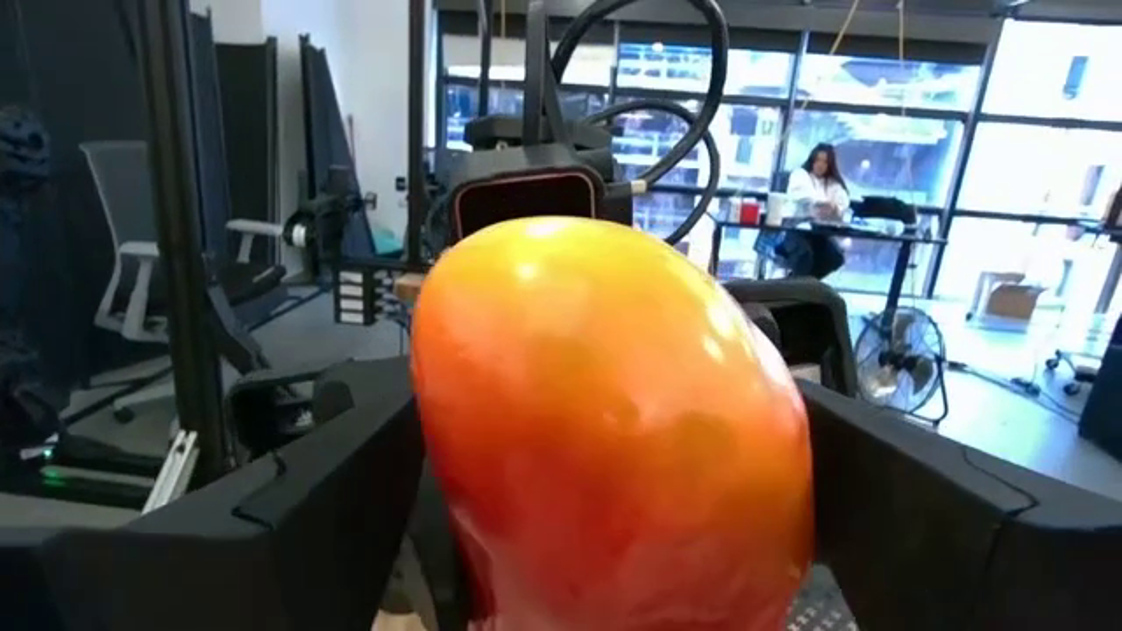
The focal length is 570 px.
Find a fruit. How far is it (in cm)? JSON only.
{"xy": [614, 414], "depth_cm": 7.0}
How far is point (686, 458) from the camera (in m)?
0.070
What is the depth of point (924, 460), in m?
0.071
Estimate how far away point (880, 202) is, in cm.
394.6
